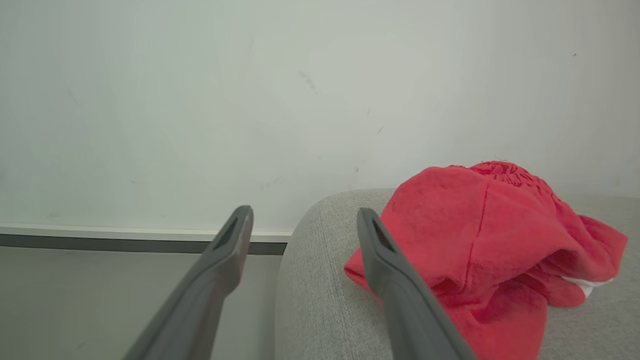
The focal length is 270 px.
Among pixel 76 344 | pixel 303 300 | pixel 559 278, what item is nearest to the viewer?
pixel 559 278

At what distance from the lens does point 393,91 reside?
0.530 m

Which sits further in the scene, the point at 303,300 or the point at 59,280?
the point at 59,280

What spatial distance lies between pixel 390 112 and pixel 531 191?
38.1 centimetres

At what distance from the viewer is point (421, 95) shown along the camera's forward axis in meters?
0.540

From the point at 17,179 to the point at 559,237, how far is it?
32.88 inches

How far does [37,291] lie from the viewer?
1.568 ft

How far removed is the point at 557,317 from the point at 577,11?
0.614 m

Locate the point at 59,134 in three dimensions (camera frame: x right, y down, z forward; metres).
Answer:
(-0.498, -0.089, 0.478)

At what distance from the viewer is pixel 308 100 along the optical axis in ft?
1.694

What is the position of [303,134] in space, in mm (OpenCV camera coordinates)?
(-34, -92, 545)

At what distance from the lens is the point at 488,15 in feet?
1.602

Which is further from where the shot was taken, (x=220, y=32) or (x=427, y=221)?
(x=220, y=32)

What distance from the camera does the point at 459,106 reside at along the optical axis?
1.837ft

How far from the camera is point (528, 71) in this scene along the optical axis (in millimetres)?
544

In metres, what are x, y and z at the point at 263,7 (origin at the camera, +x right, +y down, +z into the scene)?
(-0.092, -0.278, 0.439)

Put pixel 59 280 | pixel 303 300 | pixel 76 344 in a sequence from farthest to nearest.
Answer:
pixel 59 280 → pixel 76 344 → pixel 303 300

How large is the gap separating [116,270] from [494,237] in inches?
28.07

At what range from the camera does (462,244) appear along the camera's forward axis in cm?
14.8

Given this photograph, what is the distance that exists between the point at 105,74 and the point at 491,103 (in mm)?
736

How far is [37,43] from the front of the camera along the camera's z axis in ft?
1.348

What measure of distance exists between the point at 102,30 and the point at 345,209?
48.7cm

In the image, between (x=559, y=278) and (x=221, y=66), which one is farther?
(x=221, y=66)
